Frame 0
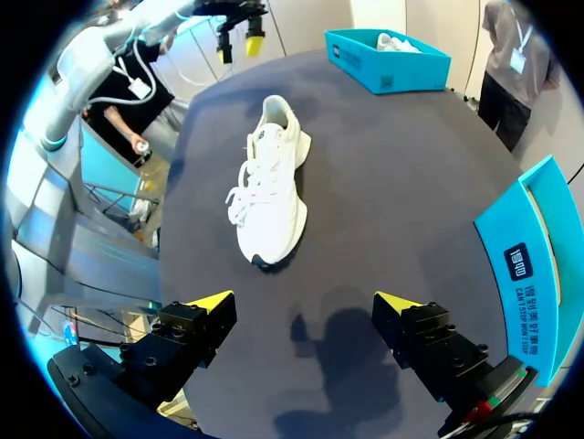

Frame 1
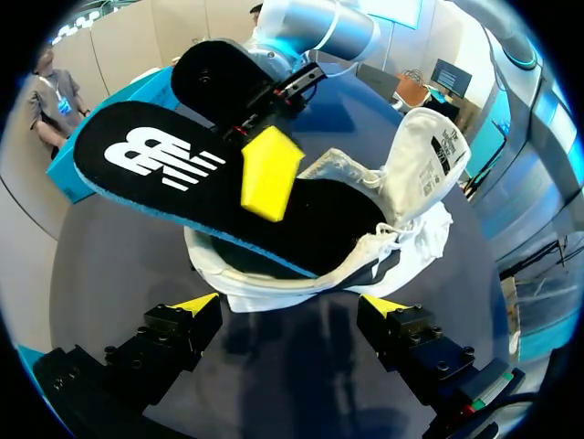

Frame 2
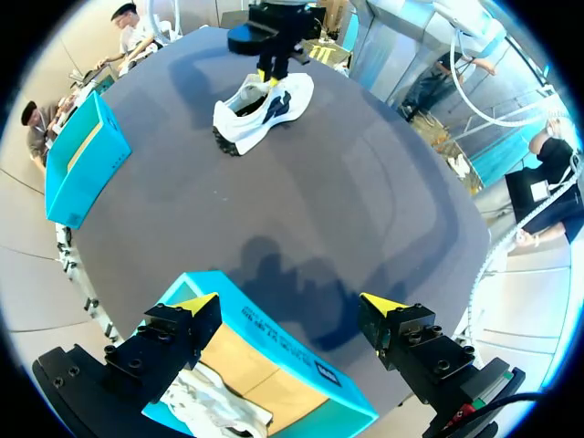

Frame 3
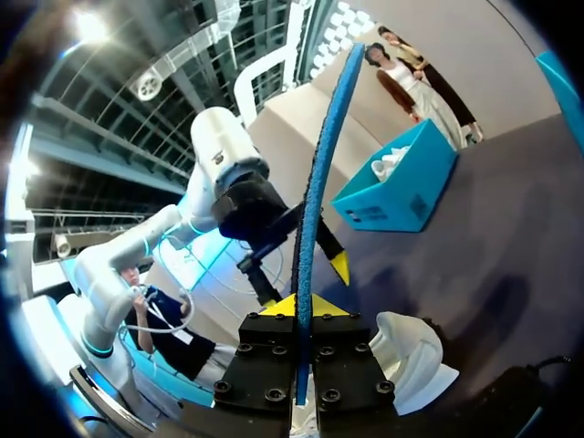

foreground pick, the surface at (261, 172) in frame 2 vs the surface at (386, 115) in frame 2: the surface at (261, 172) in frame 2
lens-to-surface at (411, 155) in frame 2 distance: 17 inches
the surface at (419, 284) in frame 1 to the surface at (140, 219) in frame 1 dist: 16 inches
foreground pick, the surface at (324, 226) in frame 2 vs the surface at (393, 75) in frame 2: the surface at (324, 226) in frame 2
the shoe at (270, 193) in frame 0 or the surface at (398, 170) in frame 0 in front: the shoe at (270, 193) in frame 0
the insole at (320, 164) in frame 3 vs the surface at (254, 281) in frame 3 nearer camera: the insole at (320, 164) in frame 3
